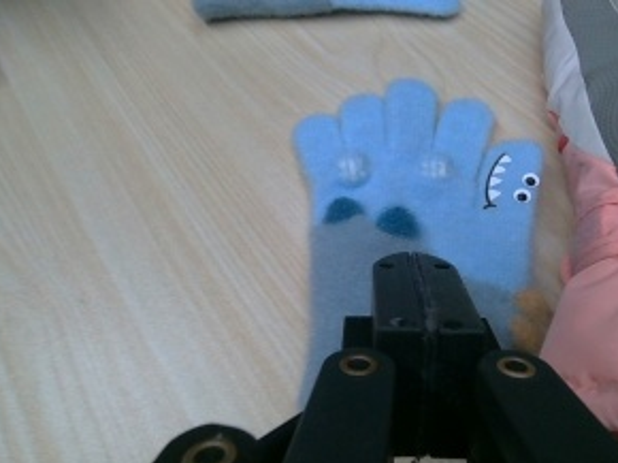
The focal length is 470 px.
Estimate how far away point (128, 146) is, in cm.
18.8
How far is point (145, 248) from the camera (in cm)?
16.5
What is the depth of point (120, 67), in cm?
21.1
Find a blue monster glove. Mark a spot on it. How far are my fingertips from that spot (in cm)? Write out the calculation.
Where the fingertips would meet: pixel (400, 282), depth ≈ 11.2 cm
Blue monster glove: pixel (416, 190), depth ≈ 16.8 cm
Forward = object depth − fingertip depth = 16.8 − 11.2 = 5.6 cm
Right of the fingertips ≈ 1.0 cm
Down from the fingertips ≈ -3.0 cm
Distance = √(forward² + right² + down²) = √(5.6² + 1.0² + (-3.0)²) = 6.4 cm
